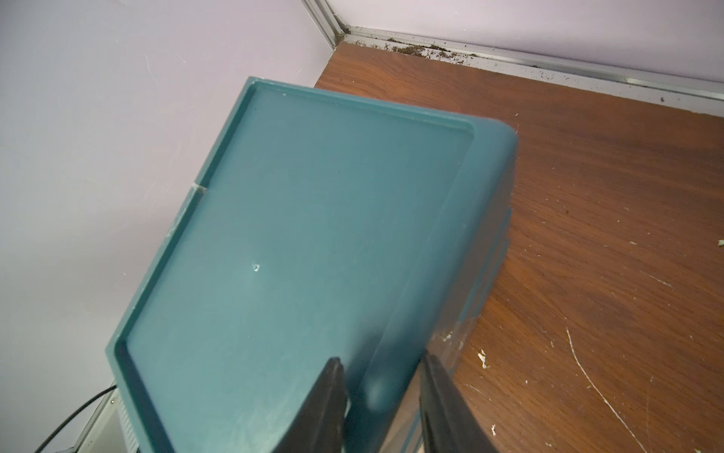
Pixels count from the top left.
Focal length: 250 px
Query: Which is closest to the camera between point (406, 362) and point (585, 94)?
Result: point (406, 362)
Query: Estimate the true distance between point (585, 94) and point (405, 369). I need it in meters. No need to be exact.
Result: 0.38 meters
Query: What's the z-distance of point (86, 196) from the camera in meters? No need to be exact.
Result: 0.39 meters
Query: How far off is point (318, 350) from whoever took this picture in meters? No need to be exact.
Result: 0.11 meters
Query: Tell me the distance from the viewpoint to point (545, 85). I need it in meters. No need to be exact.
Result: 0.33 meters
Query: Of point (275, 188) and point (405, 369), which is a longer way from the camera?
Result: point (275, 188)
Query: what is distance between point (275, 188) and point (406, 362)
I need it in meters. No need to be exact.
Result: 0.12 meters
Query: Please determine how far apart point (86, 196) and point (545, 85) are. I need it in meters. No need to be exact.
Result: 0.68 meters
